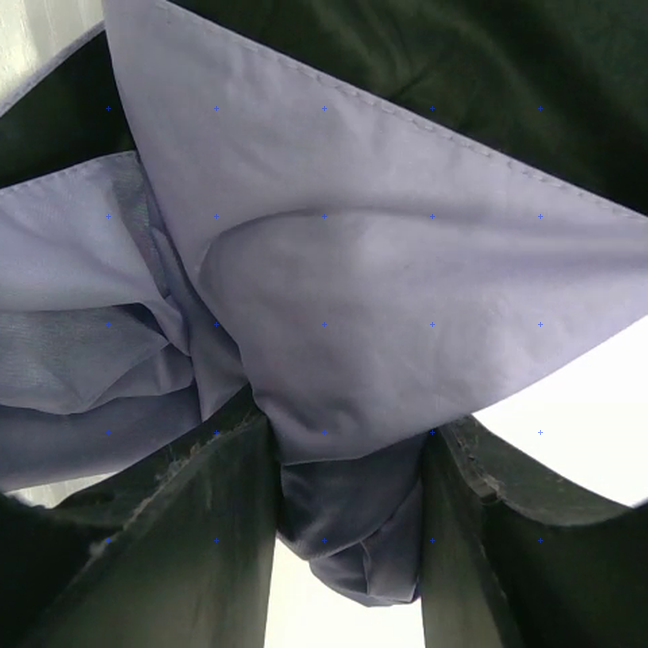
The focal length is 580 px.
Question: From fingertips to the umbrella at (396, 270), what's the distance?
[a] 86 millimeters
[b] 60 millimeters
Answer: b

